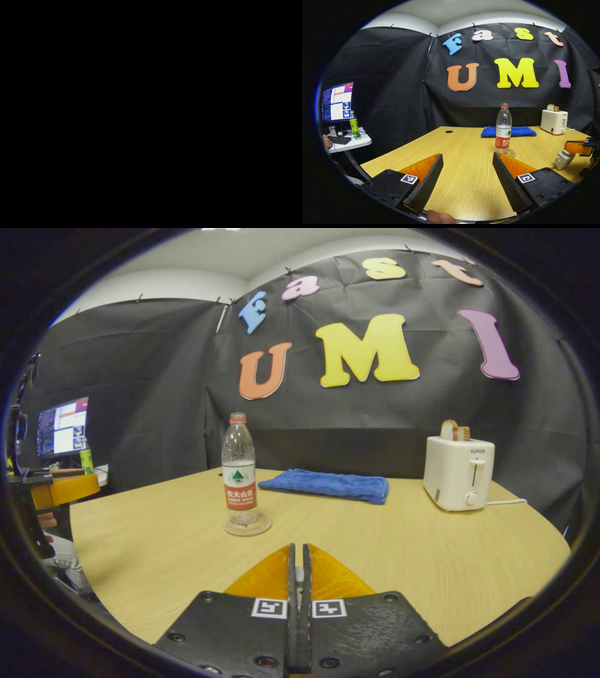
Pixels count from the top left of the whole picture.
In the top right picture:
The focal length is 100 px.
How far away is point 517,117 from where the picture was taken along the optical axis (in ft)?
1.93

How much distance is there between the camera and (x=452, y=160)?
303 millimetres

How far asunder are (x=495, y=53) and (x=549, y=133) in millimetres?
785

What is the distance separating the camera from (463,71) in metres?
0.76

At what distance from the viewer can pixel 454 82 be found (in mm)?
794

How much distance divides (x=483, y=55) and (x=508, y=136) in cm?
73.1

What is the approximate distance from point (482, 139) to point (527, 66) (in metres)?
0.69

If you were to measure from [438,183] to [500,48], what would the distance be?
991 mm

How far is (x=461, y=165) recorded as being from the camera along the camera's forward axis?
27.2cm

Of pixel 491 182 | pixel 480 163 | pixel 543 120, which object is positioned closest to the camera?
pixel 491 182

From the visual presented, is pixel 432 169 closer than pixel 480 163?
Yes

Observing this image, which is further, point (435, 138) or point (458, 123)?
point (458, 123)

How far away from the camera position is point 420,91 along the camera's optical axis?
0.90 meters

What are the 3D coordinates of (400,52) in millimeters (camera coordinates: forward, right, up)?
(706, -526, 642)

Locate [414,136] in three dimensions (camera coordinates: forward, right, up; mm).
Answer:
(819, -338, -239)

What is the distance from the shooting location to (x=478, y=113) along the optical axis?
0.72 metres

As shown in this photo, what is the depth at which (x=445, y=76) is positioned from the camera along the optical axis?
830 mm
